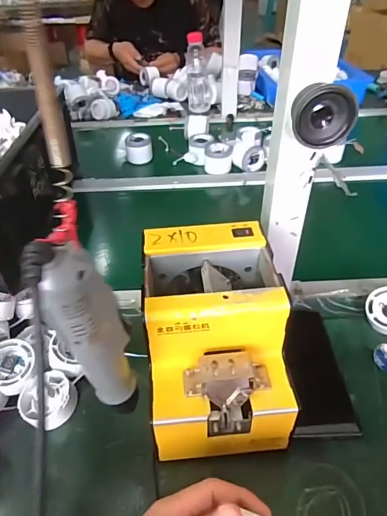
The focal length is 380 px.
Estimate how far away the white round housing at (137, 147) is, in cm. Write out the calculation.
Edge pixels: (138, 132), (138, 165)
Actual size ≈ 7.5 cm
Size in the image = 165 - 132 = 33 px
Depth = focal length × actual size / size in the image = 380 × 7.5 / 33 = 86.4 cm
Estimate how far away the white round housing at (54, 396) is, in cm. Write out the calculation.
Edge pixels: (69, 379), (28, 423)
Actual size ≈ 6.2 cm
Size in the image = √((69 - 28)² + (423 - 379)²) = 60 px
Depth = focal length × actual size / size in the image = 380 × 6.2 / 60 = 39.3 cm
